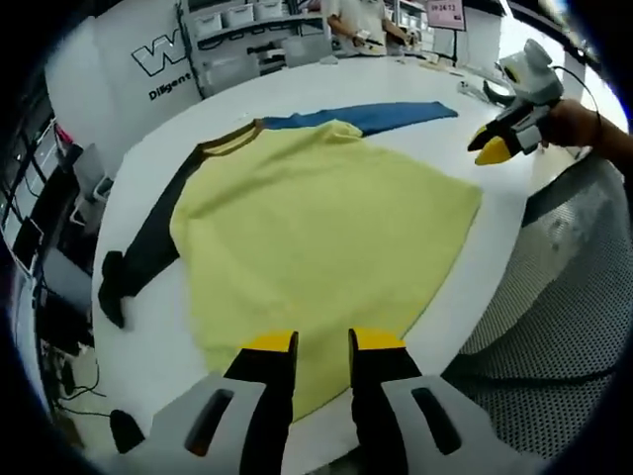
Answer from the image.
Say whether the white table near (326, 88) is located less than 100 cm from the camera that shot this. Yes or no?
Yes.

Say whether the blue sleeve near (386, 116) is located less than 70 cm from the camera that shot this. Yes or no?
Yes.

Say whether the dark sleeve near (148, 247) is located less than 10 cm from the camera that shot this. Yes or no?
No.

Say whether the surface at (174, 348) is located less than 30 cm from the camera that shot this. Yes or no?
Yes.

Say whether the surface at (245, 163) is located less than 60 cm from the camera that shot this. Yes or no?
Yes.

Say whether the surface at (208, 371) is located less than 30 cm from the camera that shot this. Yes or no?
Yes.

